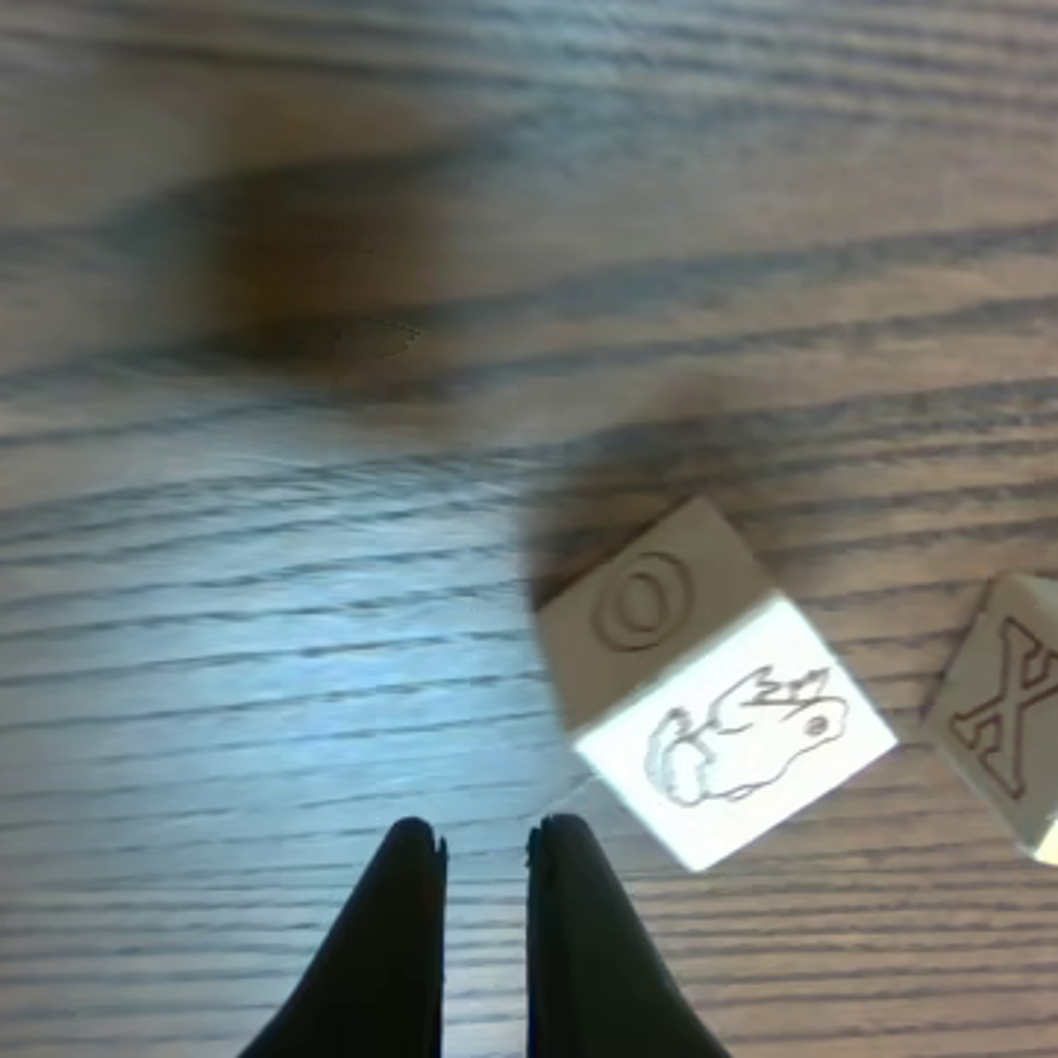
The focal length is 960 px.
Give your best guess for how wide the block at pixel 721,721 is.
Approximately 1.2 inches

